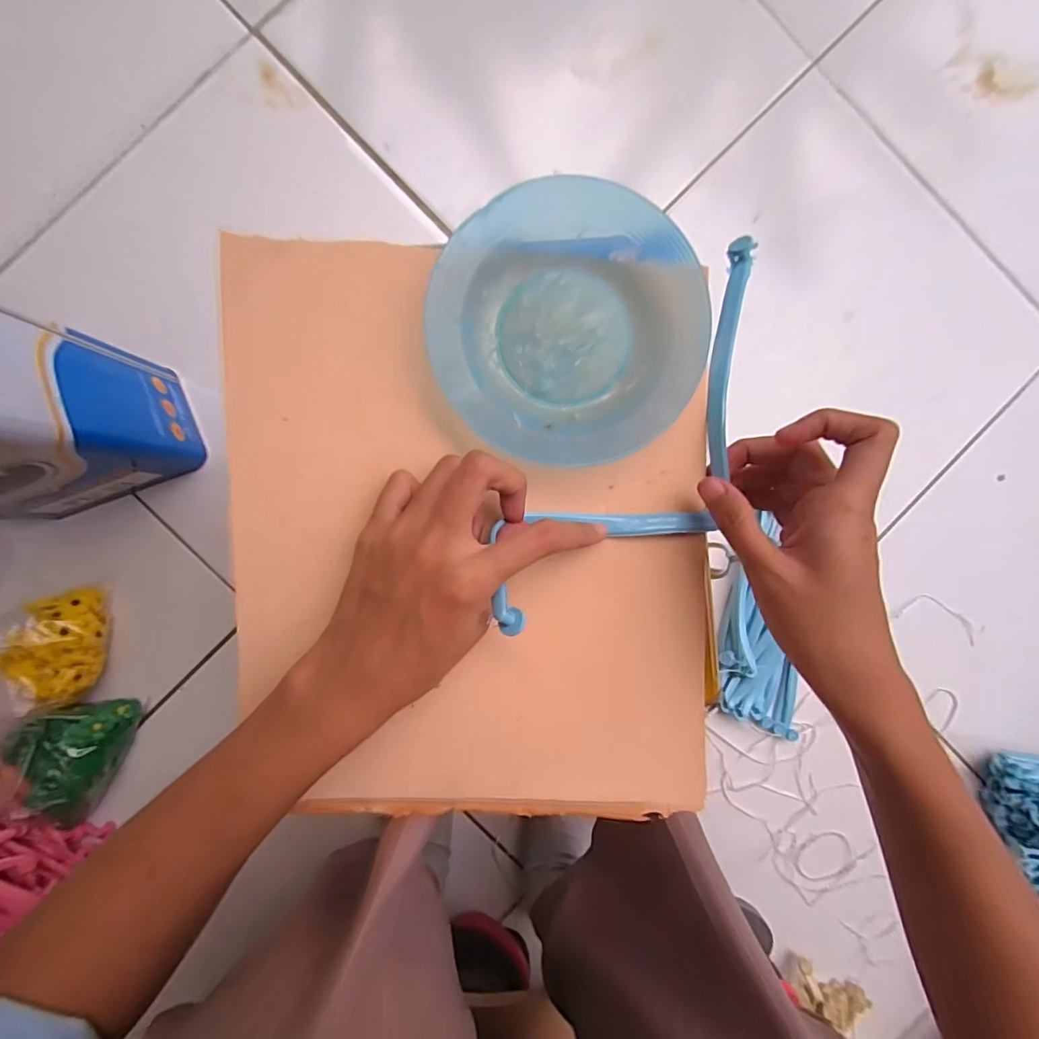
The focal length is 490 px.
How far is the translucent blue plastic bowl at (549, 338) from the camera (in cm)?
23.8
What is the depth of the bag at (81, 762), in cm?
45.1
